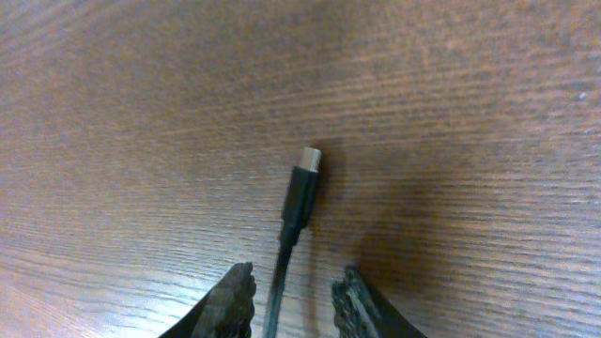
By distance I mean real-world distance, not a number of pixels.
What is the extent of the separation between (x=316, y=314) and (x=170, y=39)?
129mm

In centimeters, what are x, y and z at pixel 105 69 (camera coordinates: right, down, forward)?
(-10.4, -5.3, 16.4)

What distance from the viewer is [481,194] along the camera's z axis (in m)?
0.08

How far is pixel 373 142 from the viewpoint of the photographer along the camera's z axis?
93mm

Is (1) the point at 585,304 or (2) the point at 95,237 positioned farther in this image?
(2) the point at 95,237

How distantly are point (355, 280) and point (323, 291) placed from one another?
0.03 meters

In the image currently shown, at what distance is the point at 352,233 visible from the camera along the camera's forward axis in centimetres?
9.8

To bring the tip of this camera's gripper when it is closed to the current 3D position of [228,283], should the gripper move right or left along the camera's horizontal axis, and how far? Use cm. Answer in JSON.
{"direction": "left", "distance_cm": 1.8}

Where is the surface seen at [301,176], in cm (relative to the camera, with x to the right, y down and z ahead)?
(0.1, 0.3, 9.9)

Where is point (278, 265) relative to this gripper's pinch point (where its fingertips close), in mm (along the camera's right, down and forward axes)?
(-6, -2, 9)

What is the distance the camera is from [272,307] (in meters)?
0.11

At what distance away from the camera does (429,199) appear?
0.09 meters

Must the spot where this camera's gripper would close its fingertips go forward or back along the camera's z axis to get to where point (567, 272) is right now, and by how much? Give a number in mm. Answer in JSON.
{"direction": "back", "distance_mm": 23}

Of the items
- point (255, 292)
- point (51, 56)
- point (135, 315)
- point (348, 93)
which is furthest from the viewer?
point (51, 56)

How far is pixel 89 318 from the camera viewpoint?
19.4 centimetres

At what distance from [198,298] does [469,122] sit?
0.422 ft

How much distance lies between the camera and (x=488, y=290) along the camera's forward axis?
0.08 m

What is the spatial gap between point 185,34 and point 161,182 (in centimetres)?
6.8

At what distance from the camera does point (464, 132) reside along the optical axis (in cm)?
8.0

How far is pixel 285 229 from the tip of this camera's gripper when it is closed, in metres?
0.02

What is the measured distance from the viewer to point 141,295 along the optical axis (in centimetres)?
16.2

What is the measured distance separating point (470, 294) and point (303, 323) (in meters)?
0.06

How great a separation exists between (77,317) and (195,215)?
0.483ft

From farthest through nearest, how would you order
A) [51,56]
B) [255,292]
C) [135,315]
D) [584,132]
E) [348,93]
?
[51,56]
[135,315]
[255,292]
[348,93]
[584,132]

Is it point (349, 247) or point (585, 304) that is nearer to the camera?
point (585, 304)

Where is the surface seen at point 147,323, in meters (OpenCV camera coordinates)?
(-0.080, 0.083, 0.161)

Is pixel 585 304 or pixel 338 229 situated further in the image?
pixel 338 229
